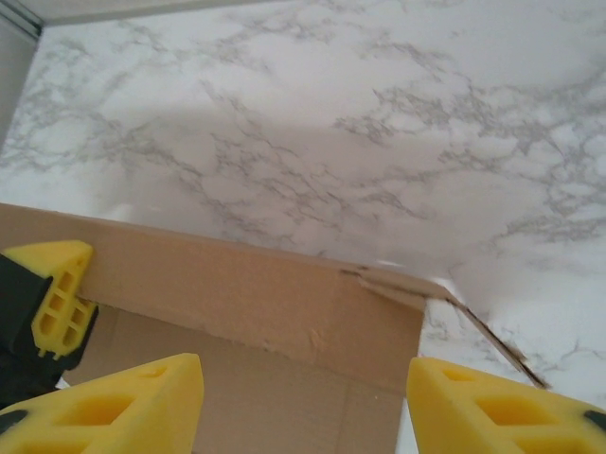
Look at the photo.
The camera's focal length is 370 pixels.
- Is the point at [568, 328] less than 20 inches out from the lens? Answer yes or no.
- Yes.
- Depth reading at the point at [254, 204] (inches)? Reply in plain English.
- The depth is 16.2 inches.
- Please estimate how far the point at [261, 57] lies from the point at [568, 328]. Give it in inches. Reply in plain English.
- approx 16.6 inches
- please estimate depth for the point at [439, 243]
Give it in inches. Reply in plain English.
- Its depth is about 13.3 inches.
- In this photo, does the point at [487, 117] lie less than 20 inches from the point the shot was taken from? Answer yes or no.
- Yes.
